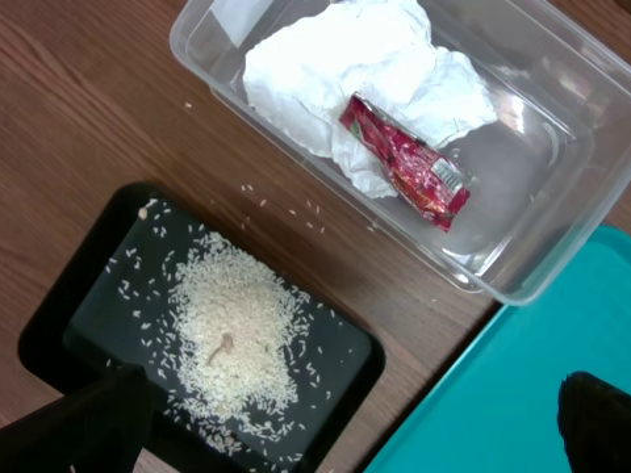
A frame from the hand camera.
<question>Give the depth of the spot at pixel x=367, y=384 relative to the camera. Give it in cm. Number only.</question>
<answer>38.6</answer>
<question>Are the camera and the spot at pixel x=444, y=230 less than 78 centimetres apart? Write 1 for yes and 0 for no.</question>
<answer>1</answer>
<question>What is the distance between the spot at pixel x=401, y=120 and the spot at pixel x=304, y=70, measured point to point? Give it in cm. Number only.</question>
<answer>9.6</answer>
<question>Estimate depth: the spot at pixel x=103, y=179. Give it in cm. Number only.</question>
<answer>42.1</answer>
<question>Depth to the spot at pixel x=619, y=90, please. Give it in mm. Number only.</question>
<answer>281</answer>
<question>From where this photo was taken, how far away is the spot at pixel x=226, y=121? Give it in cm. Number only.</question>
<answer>41.0</answer>
